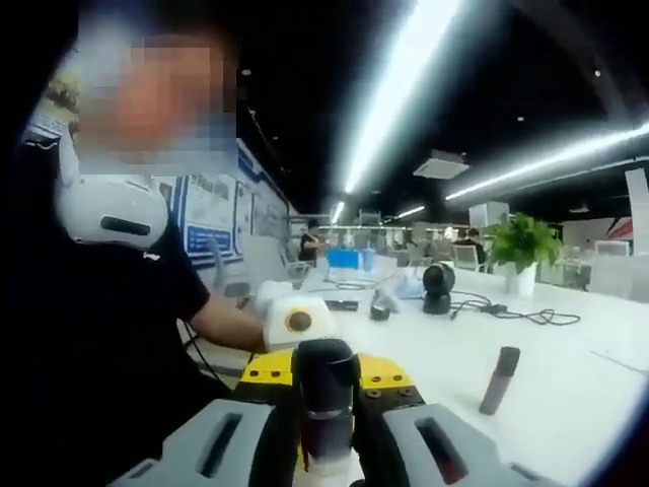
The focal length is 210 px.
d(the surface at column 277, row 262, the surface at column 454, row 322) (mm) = 1261
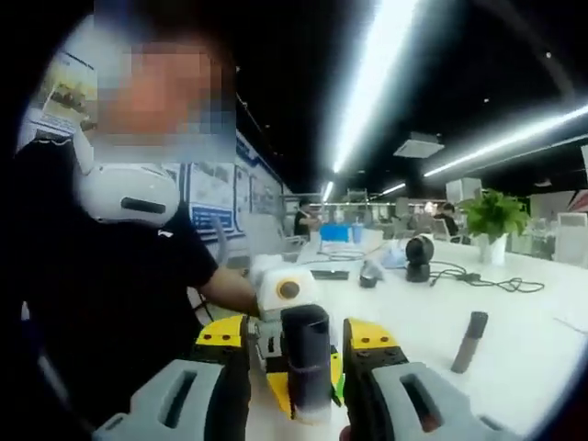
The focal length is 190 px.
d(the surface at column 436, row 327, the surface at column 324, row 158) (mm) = 4784
